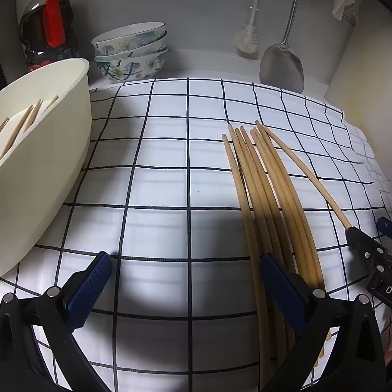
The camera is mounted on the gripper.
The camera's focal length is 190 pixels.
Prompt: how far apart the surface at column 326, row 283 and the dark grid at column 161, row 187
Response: 16.0 cm

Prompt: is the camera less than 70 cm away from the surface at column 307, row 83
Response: yes

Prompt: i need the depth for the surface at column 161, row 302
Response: 9.9 cm

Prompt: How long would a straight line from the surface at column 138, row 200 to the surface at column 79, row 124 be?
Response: 7.6 cm

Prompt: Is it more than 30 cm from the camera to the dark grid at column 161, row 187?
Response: no

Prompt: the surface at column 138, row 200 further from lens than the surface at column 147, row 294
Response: yes

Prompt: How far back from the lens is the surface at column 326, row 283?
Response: 11.1 cm

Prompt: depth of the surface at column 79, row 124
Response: 11.0 cm

